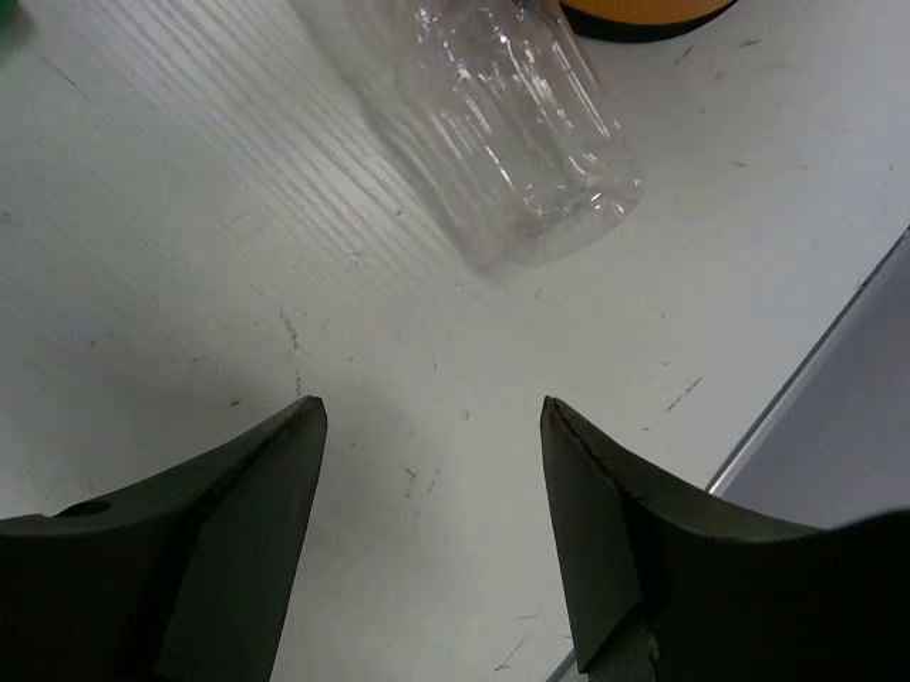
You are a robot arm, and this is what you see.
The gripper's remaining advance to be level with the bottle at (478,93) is 0.152 metres.
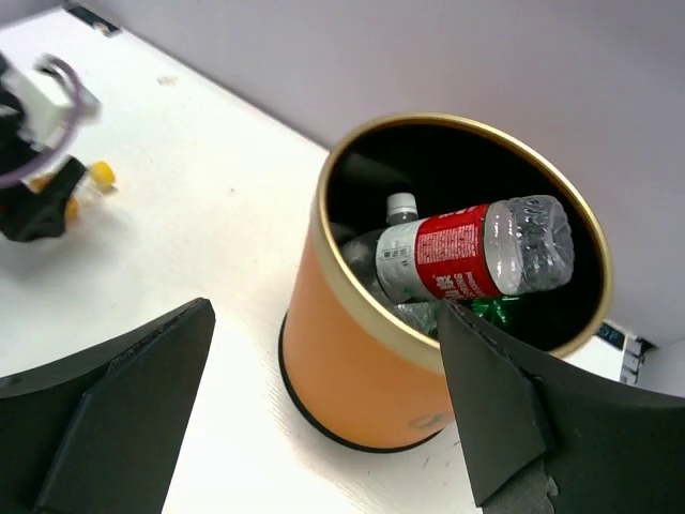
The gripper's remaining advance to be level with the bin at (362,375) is 0.049 metres.
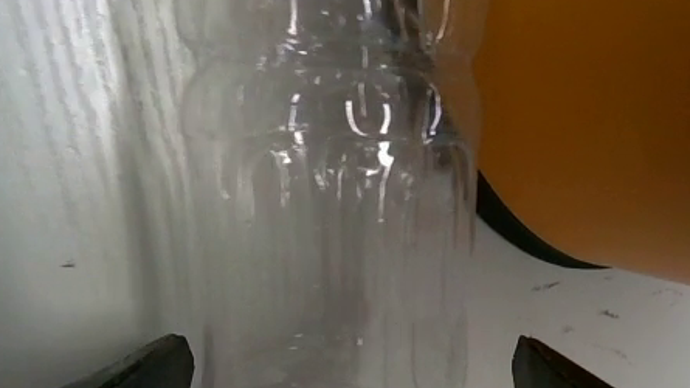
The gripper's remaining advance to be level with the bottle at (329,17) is 0.069 metres.
